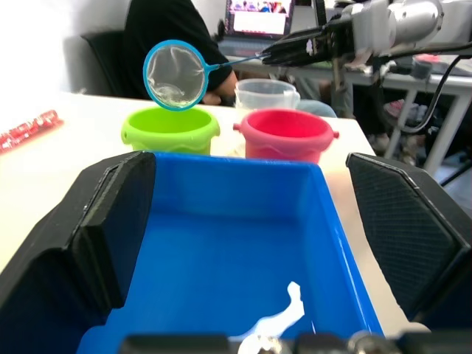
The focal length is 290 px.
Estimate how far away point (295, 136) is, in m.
0.380
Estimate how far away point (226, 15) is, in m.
1.233
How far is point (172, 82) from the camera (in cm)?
33.9
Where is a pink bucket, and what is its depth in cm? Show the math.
Pixel: (276, 128)
Edges: (241, 131), (333, 138)
Span in the image = sqrt((333 - 241)^2 + (138 - 131)^2) = 92 px
Actual span: about 11.1 cm
Depth = focal length * actual span / span in the image = 290 * 11.1 / 92 = 35.0 cm
